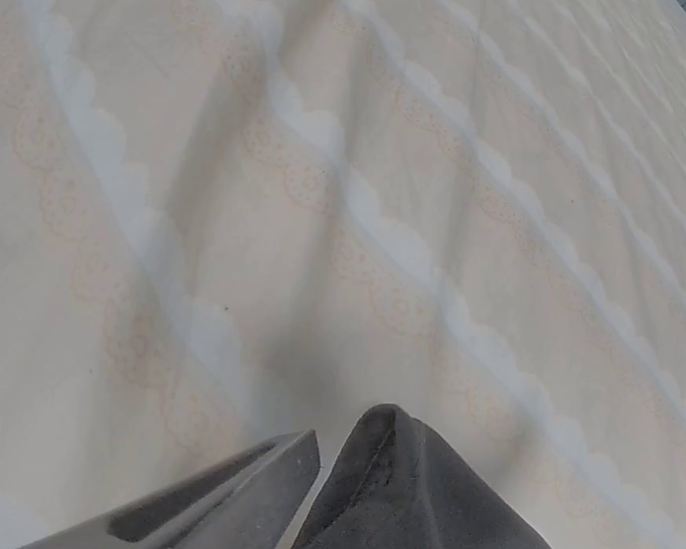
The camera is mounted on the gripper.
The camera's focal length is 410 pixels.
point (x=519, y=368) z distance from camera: 16.4 cm.
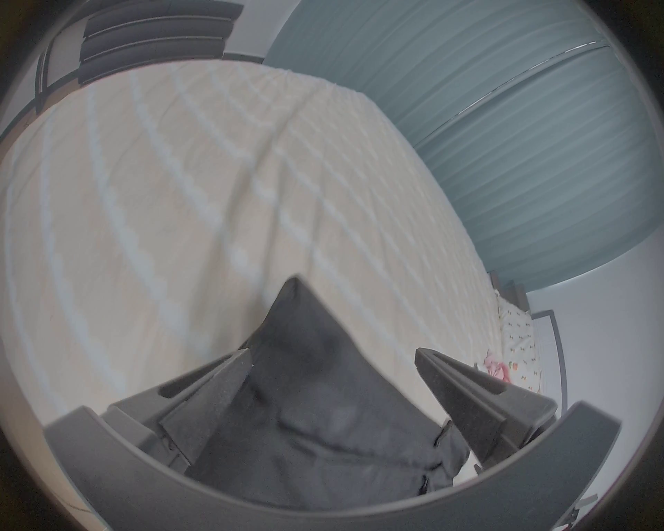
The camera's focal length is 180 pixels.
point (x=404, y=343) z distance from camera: 26.4 cm.
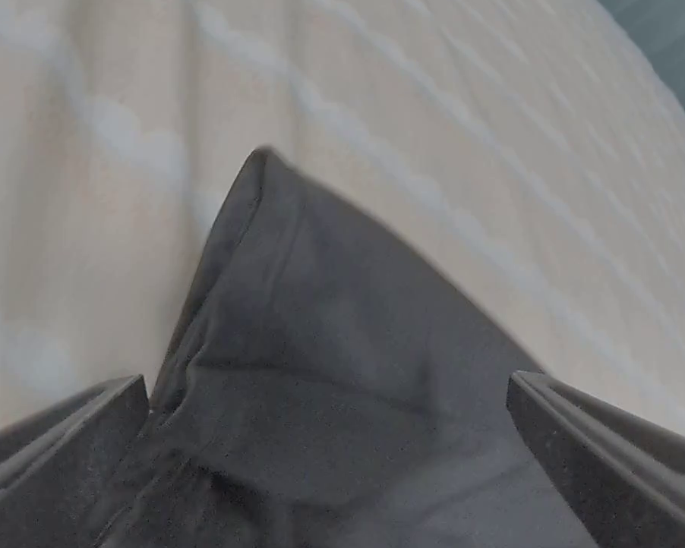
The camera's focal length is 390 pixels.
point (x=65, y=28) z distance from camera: 10.8 cm.
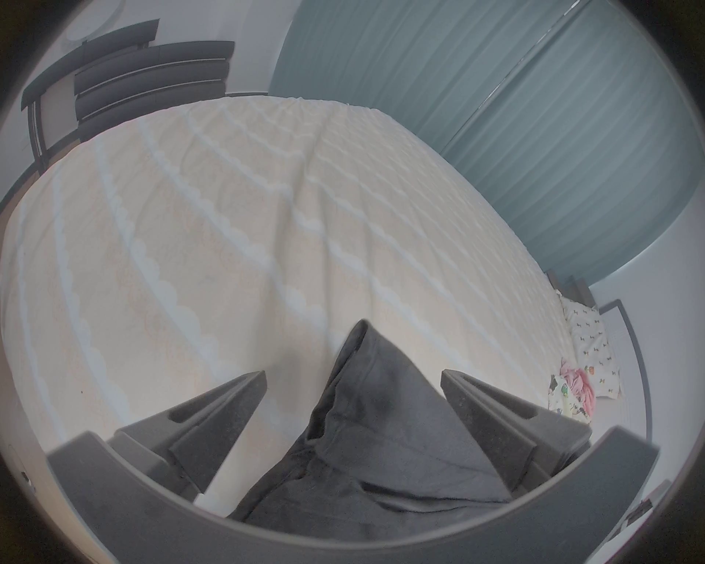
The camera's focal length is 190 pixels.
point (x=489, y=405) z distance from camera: 5.5 cm.
